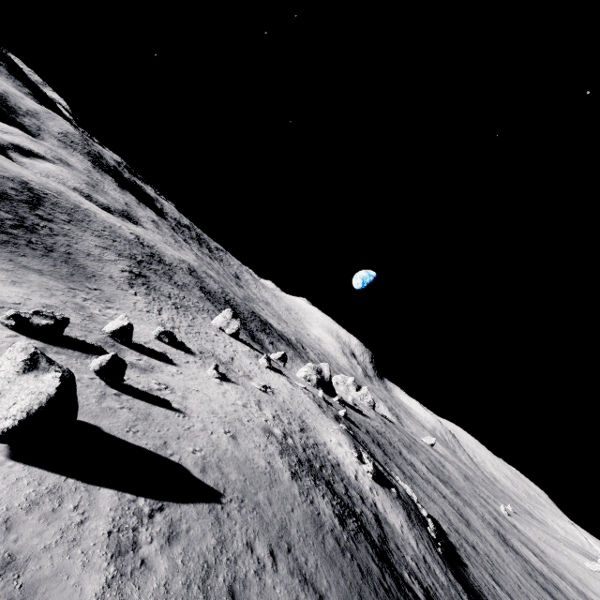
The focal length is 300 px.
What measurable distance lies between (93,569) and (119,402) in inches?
338

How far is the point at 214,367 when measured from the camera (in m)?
32.0

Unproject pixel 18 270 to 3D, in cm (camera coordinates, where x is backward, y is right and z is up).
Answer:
(-2900, -2723, 285)

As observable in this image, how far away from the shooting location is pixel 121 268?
173 feet

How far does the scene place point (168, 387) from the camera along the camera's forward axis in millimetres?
20594

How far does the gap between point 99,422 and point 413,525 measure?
30741mm

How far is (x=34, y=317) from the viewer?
1761cm

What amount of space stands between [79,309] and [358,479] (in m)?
31.5

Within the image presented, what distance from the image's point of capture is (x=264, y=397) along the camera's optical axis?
3488 cm

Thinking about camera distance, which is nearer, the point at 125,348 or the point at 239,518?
the point at 239,518

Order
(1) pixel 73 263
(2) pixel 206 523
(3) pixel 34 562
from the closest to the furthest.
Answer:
(3) pixel 34 562
(2) pixel 206 523
(1) pixel 73 263

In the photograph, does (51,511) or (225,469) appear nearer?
(51,511)

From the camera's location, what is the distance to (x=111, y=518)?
8234mm

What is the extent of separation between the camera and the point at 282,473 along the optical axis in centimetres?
1784

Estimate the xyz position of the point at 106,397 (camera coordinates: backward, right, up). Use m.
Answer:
(-14.16, -9.14, -4.62)

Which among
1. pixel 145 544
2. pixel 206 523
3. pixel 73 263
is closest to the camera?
pixel 145 544

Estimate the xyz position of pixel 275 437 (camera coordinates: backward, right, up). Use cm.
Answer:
(-2323, -192, -1064)

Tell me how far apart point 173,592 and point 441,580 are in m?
25.5

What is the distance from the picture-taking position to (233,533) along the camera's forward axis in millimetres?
10641

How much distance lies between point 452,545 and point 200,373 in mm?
39441

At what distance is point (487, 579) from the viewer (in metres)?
37.1

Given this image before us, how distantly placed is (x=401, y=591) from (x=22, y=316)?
25.4 metres

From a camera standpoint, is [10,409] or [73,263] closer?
[10,409]
